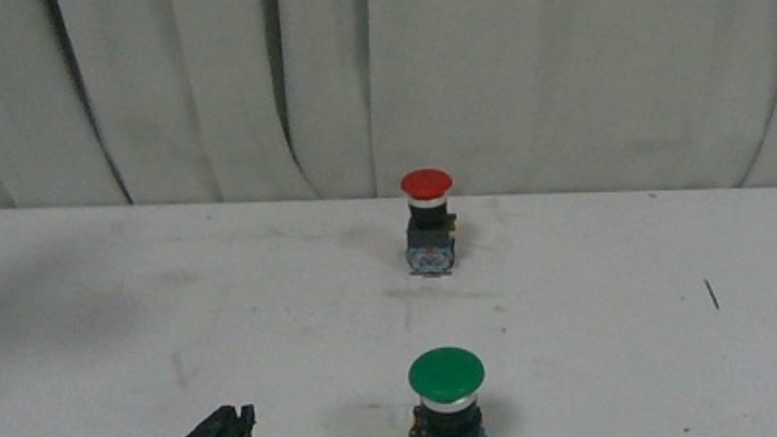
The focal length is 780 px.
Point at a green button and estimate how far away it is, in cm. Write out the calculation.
Position in the image: (443, 373)
Edges: (408, 375), (482, 375)
Apparent size = 482 - 408 = 74 px
True size: about 3.7 cm
Depth = focal length * true size / apparent size = 780 * 3.7 / 74 = 39.0 cm
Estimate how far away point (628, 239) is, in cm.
63.2
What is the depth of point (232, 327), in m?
0.548
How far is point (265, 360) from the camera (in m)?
0.515
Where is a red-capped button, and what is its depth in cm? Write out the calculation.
Position in the image: (426, 183)
Edges: (401, 185), (451, 185)
Apparent size = 451 - 401 = 50 px
True size: about 3.7 cm
Depth = focal length * true size / apparent size = 780 * 3.7 / 50 = 57.7 cm
